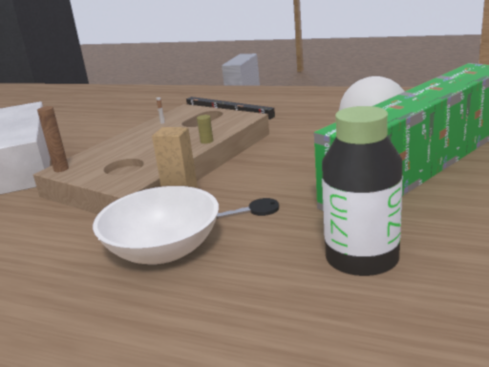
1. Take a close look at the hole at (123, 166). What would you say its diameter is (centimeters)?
3.6 centimeters.
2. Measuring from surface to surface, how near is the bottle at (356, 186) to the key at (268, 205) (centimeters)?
6.3 centimeters.
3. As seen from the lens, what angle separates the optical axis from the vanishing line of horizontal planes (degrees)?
25°.
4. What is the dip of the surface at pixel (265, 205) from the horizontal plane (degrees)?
0°.
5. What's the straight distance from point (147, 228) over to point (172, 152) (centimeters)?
6.3 centimeters.
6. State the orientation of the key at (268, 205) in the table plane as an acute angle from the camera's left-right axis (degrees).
22°.
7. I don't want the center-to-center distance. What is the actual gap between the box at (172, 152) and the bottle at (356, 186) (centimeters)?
12.5 centimeters.
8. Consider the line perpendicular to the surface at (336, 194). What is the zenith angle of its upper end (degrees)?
90°.
